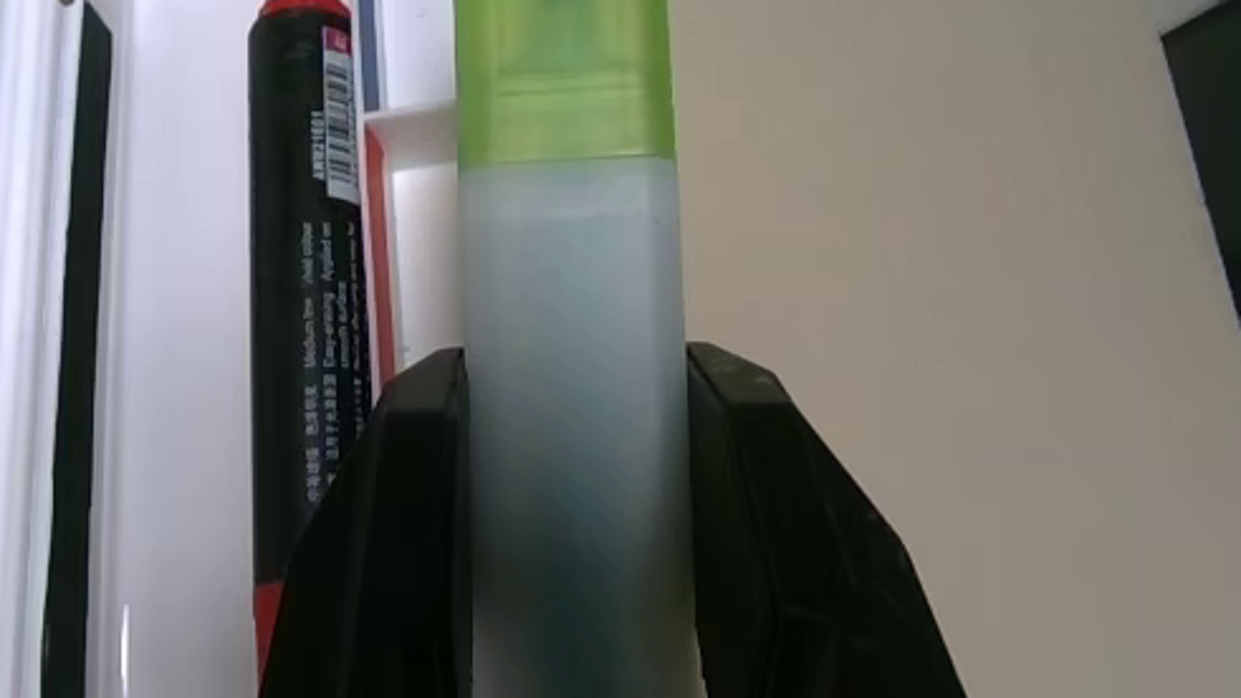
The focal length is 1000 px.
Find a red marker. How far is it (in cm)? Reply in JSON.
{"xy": [309, 304], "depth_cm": 14.0}
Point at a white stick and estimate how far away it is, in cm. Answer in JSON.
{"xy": [575, 421], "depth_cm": 10.6}
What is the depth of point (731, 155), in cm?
15.6
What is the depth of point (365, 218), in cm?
14.7
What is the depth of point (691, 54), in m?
0.163
